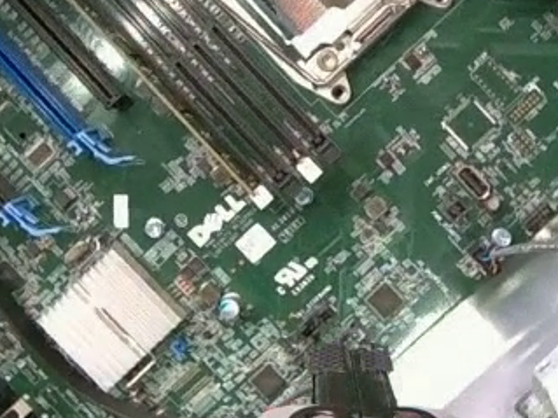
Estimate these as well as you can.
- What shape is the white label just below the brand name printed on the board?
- The label is roughly square.
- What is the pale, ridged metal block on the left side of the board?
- A heat sink.
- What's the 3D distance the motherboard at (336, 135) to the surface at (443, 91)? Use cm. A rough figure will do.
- 5 cm
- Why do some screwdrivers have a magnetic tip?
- A magnetic tip holds steel screws in place so they are less likely to drop.
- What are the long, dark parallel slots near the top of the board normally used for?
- They are normally used to hold memory modules.
